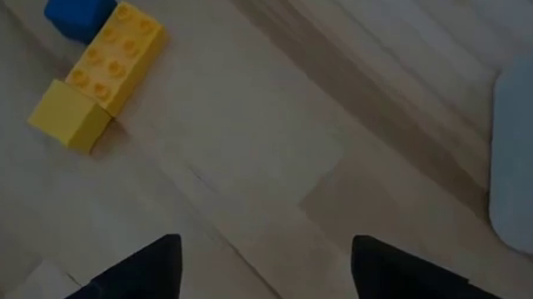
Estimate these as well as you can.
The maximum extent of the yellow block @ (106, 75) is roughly 0.060 metres.
